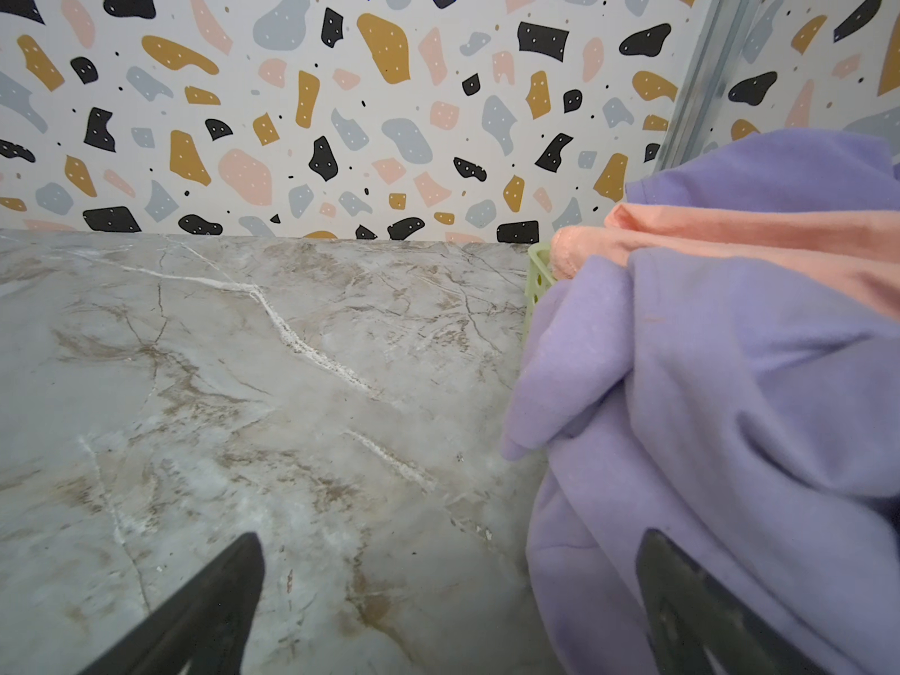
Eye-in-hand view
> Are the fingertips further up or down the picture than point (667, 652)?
Up.
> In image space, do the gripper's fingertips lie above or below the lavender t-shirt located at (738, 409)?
Below.
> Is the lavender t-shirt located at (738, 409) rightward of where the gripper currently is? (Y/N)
Y.
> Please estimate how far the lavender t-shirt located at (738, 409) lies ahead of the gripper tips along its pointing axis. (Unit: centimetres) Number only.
1.3
